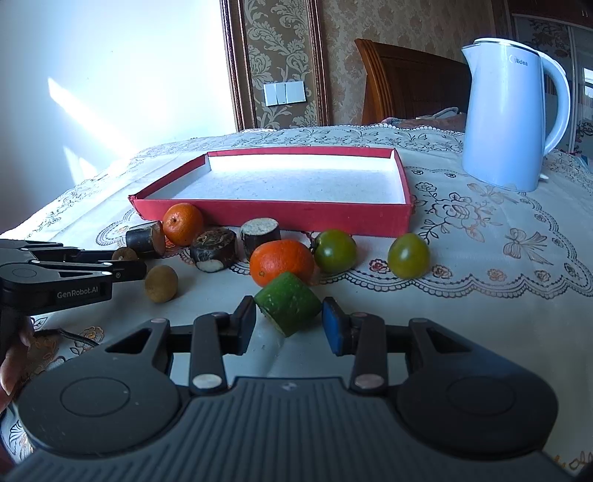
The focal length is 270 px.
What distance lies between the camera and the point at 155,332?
0.249 ft

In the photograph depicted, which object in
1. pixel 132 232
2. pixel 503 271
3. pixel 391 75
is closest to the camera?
pixel 503 271

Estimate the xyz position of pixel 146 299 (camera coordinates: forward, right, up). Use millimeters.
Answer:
(198, -116, -52)

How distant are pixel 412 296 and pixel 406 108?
1324 millimetres

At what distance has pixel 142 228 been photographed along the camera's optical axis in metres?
0.240

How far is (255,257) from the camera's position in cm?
18.4

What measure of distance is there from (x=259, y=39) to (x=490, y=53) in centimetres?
86.2

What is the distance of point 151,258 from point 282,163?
0.827 feet

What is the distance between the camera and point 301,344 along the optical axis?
0.154 m

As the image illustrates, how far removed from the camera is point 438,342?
0.239 feet

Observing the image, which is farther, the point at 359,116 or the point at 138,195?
the point at 359,116

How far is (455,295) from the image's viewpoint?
0.563 ft

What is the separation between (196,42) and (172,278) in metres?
0.979

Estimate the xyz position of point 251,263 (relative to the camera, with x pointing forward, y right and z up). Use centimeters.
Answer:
(18.6, -2.6, -2.0)

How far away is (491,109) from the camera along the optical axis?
0.968 feet

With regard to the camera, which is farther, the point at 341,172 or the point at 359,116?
the point at 359,116

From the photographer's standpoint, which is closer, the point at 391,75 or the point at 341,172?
the point at 341,172

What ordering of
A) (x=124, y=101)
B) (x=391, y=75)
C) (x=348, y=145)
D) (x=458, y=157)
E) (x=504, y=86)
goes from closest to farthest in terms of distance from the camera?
(x=504, y=86)
(x=458, y=157)
(x=348, y=145)
(x=124, y=101)
(x=391, y=75)

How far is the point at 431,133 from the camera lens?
580mm

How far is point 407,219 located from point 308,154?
22.4 cm

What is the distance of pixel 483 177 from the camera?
0.342 meters

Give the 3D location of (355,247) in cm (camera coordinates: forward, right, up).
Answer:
(20.2, 4.8, -1.0)

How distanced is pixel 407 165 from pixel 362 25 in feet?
3.741
